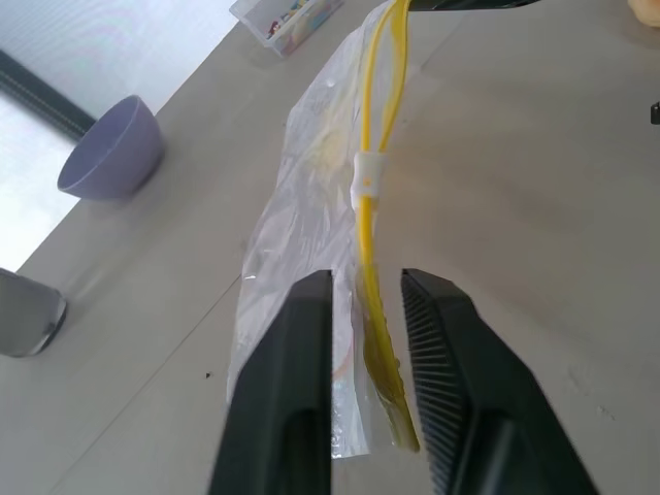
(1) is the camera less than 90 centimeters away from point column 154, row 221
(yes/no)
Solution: Yes
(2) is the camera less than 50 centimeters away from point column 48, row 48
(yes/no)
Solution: No
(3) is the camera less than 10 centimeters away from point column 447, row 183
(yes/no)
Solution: No
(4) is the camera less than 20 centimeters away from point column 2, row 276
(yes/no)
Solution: No
